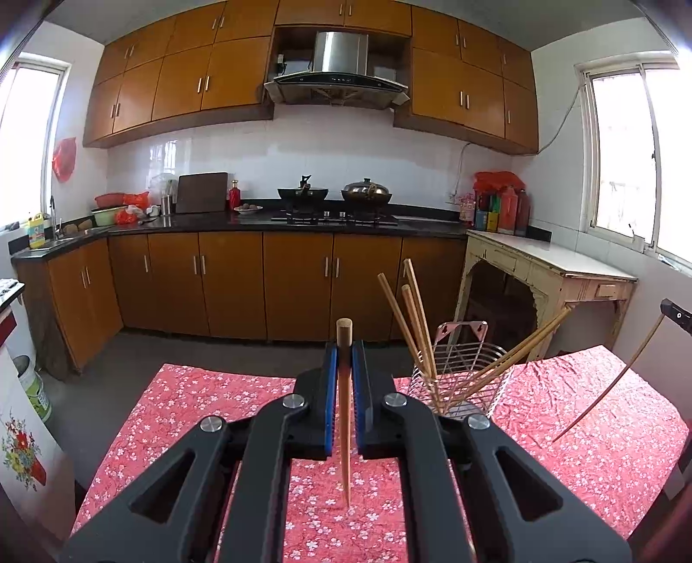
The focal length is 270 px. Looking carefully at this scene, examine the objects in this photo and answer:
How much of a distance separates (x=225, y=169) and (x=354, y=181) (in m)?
0.935

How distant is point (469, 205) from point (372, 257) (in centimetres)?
100.4

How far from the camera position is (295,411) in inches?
2.88

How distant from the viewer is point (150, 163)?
5.097 feet

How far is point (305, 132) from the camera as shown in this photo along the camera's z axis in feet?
5.399

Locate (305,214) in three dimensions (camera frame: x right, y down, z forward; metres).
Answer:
(-0.229, -0.388, 1.509)

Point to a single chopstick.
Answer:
(344, 425)

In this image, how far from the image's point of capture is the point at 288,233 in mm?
1323

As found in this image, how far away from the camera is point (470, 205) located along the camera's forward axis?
181.5 centimetres

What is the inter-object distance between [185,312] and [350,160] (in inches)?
58.28

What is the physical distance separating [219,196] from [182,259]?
59.0cm

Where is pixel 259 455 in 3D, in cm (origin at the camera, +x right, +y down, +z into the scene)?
(-2.2, 4.4, 5.4)

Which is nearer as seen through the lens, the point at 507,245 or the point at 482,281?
the point at 507,245

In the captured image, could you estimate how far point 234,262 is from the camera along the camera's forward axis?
1.339m

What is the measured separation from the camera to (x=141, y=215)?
152.1 centimetres

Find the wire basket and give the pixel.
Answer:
(467, 381)

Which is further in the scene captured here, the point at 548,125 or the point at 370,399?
the point at 548,125

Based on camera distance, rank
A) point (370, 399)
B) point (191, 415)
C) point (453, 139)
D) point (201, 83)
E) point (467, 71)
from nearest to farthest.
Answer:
point (370, 399) → point (191, 415) → point (201, 83) → point (467, 71) → point (453, 139)

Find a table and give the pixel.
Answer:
(606, 468)

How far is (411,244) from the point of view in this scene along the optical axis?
141.0 cm
